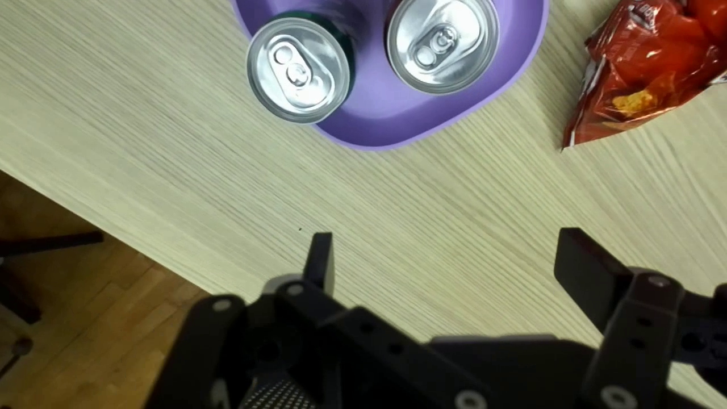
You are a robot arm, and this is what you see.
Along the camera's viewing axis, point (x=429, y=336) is 465 millimeters out.
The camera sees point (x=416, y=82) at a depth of 211 millimeters.
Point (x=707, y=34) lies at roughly 253 millimeters from the camera.
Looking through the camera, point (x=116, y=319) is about 1557 millimeters away.
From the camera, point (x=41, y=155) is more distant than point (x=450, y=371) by 290 millimeters.
